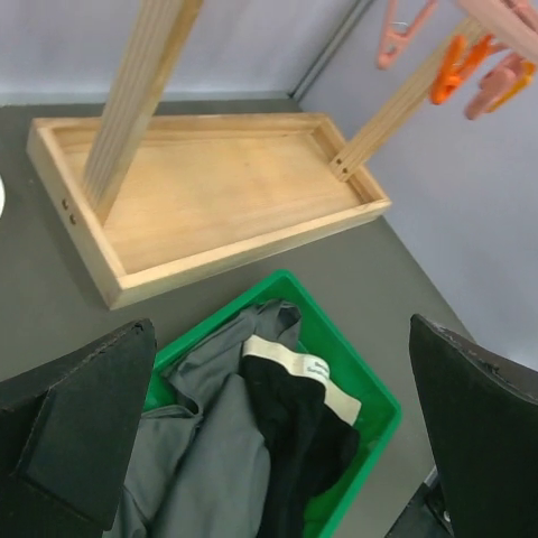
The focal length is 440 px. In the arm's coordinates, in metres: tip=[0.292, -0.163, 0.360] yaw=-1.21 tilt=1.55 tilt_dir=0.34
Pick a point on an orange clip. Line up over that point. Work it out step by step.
Orange clip: at (452, 77)
Spot straight below the gripper: (87, 501)
Error right in the image ≈ 0.145 m
Error up in the image ≈ 0.264 m
Image right, in the arm's axes = (cos(yaw), sin(yaw)) = (cos(-1.21), sin(-1.21)) = (0.353, -0.936)
Image up, in the arm's axes = (-sin(yaw), cos(yaw)) = (0.936, 0.353)
Move = error right * image right + error up * image up = 0.145 * (0.353, -0.936) + 0.264 * (0.936, 0.353) = (0.298, -0.043) m
New position = tip + move = (0.292, -0.163) + (0.298, -0.043) = (0.590, -0.206) m
Length of the move = sqrt(0.298^2 + (-0.043)^2) = 0.301 m
Lined up before the move (within 0.02 m)? 0.301 >= 0.02, so no
